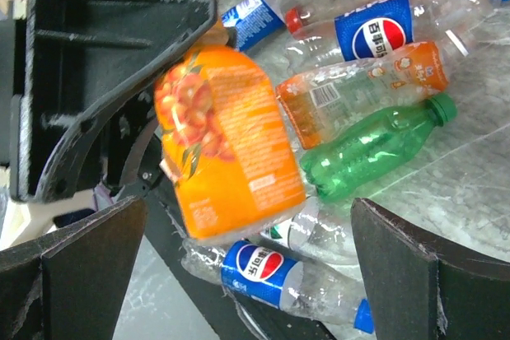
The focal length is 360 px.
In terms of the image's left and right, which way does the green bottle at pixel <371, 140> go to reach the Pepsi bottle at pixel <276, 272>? left
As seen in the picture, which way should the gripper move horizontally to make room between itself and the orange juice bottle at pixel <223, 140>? right
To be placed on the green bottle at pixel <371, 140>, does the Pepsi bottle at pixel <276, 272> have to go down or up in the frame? up
